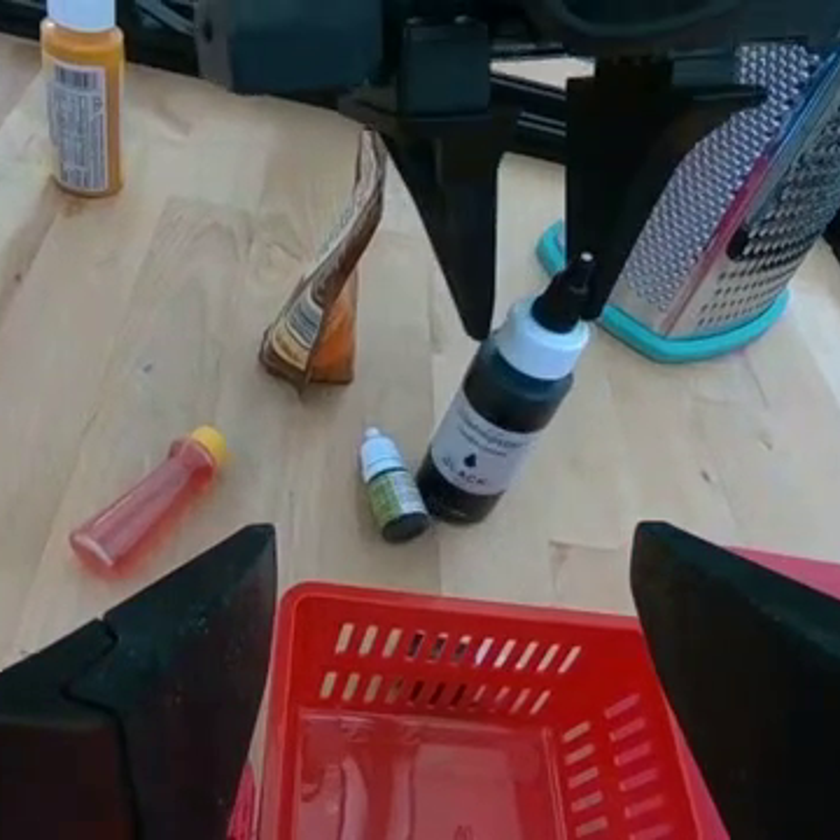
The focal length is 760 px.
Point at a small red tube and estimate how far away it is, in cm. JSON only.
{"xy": [120, 533], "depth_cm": 25.2}
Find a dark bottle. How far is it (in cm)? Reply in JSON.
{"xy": [519, 381], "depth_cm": 25.9}
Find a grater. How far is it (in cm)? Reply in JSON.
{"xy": [761, 185], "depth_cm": 34.4}
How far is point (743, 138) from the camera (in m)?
0.336
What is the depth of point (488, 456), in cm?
28.6
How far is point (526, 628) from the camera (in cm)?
21.9
